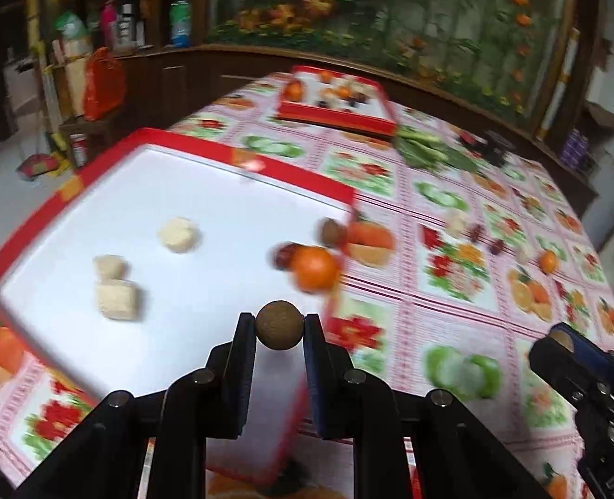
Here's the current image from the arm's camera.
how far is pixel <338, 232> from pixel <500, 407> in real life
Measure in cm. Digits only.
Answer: 20.9
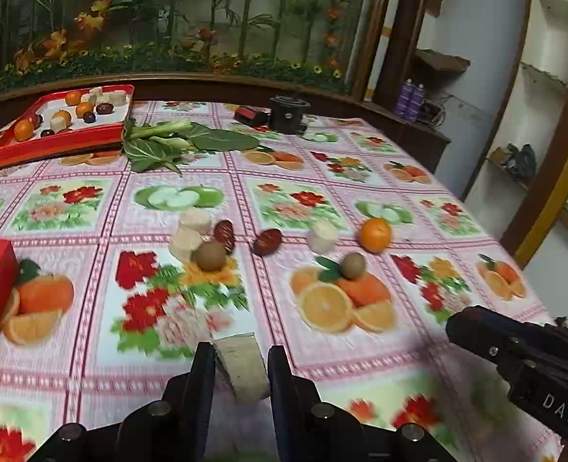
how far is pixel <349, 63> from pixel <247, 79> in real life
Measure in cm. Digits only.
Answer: 54.0
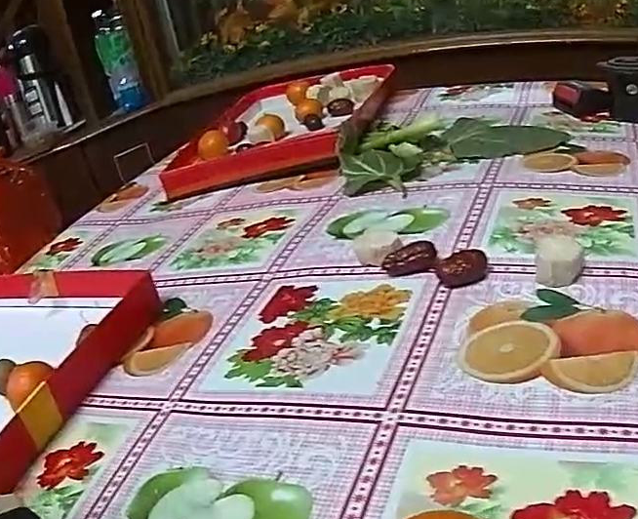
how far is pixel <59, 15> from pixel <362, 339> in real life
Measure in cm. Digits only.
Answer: 166.4
